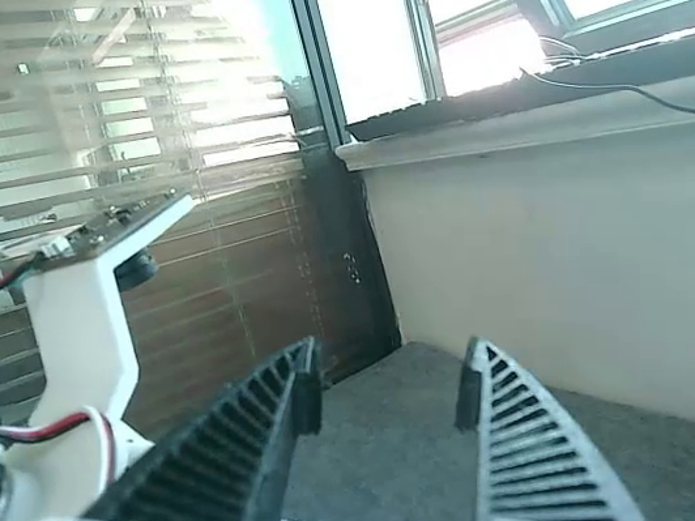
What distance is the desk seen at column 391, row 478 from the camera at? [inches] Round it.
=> 20 in
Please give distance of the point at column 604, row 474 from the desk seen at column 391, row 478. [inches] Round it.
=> 18 in
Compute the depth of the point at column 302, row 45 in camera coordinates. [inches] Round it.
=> 26 in
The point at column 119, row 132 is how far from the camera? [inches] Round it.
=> 23 in
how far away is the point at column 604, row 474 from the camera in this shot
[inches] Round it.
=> 3 in
